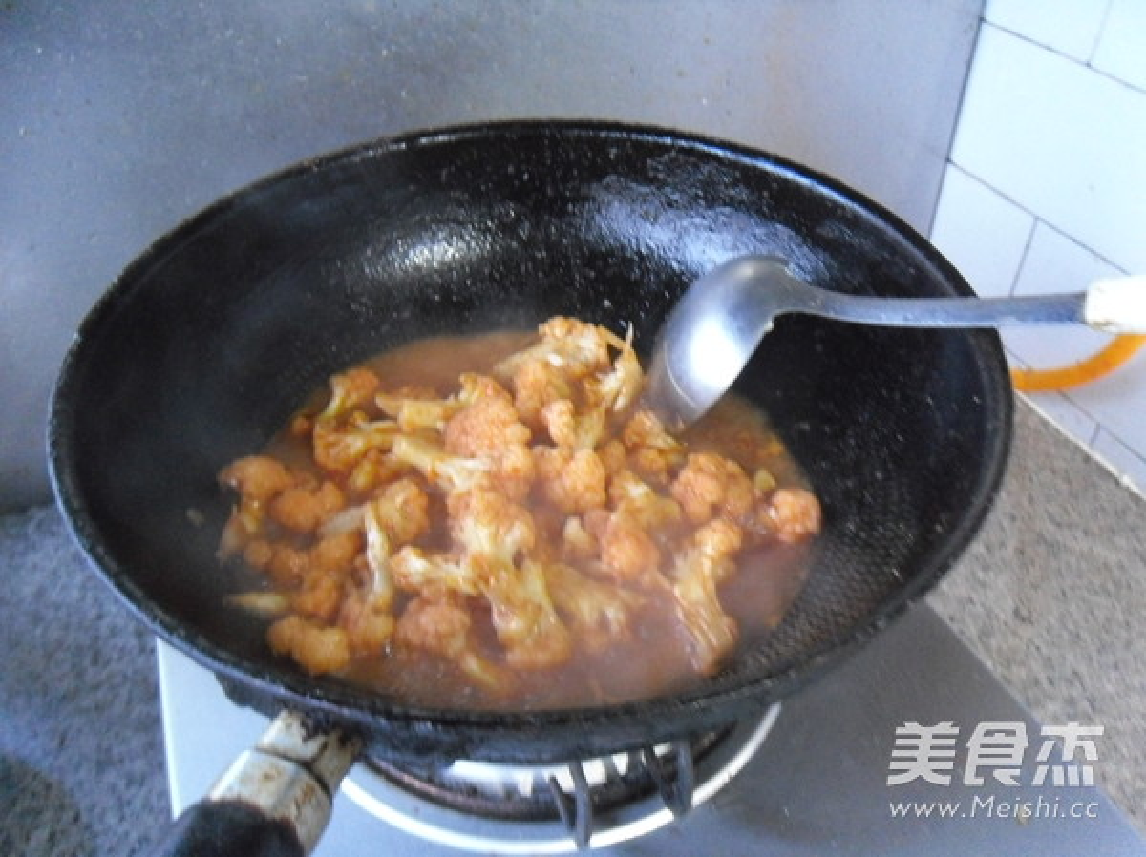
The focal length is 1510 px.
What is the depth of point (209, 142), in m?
0.625
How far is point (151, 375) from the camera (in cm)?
55.4
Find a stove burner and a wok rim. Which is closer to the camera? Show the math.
Stove burner: pixel (556, 793), depth ~ 51.1 cm
Wok rim: pixel (507, 722), depth ~ 41.9 cm
Depths: 41.9 < 51.1
Closer to the camera: wok rim
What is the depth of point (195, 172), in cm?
63.2
